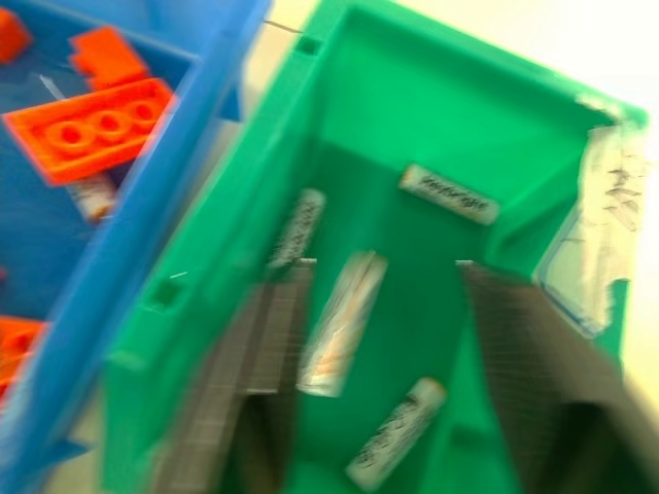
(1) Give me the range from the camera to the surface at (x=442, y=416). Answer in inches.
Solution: 6.6 inches
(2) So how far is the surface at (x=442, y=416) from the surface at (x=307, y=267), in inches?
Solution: 4.7 inches
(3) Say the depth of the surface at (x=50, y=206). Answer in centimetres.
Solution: 17.0 centimetres
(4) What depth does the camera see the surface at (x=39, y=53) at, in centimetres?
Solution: 19.3 centimetres
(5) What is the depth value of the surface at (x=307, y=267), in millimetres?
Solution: 84 millimetres
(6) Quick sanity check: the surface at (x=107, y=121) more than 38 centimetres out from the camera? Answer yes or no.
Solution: no
